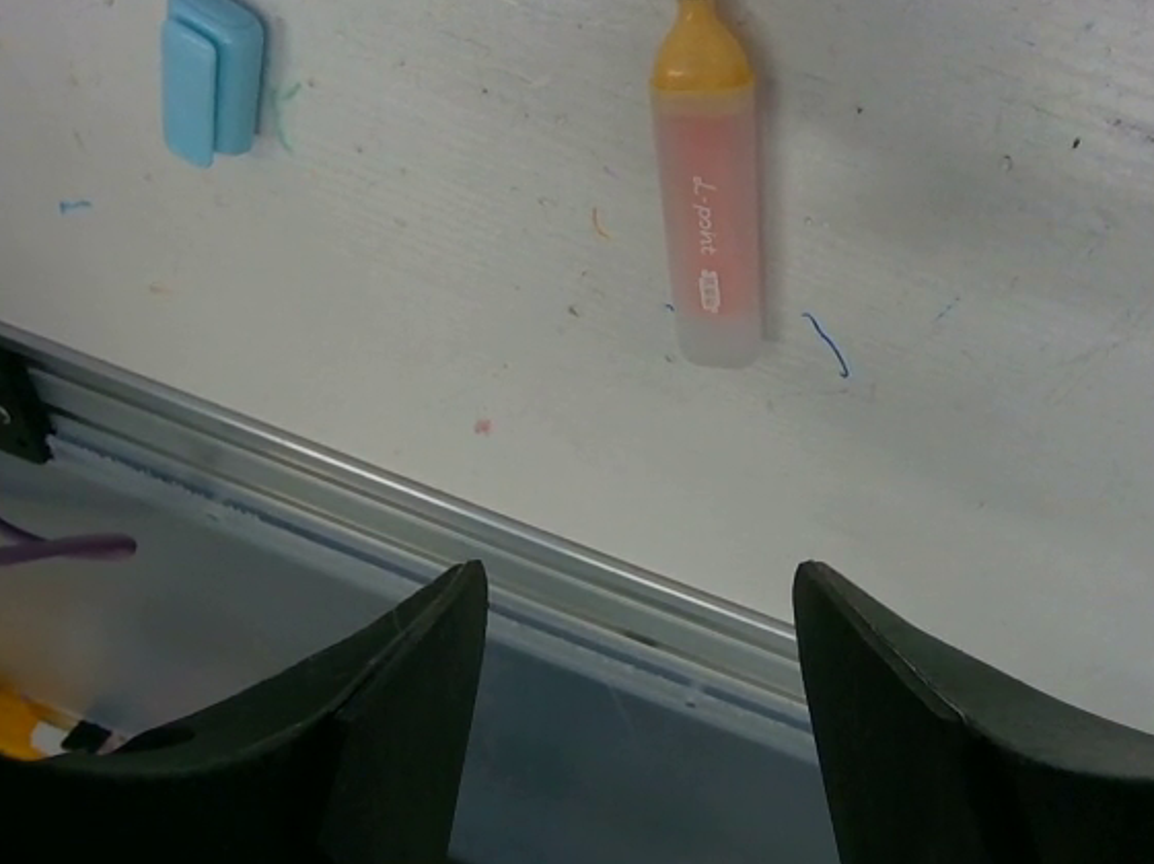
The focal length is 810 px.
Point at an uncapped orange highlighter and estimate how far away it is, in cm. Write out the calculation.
Location: (710, 196)
Opposite edges: (659, 162), (757, 157)
Apparent size = sqrt((757 - 659)^2 + (162 - 157)^2) = 98 px
Actual size: about 2.3 cm
Depth = focal length * actual size / apparent size = 810 * 2.3 / 98 = 19.0 cm
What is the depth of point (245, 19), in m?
0.203
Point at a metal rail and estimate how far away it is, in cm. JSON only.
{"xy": [381, 484], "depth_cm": 33.4}
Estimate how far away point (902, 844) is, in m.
0.088
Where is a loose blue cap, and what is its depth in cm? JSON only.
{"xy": [217, 46], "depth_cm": 20.1}
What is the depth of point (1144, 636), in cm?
26.7
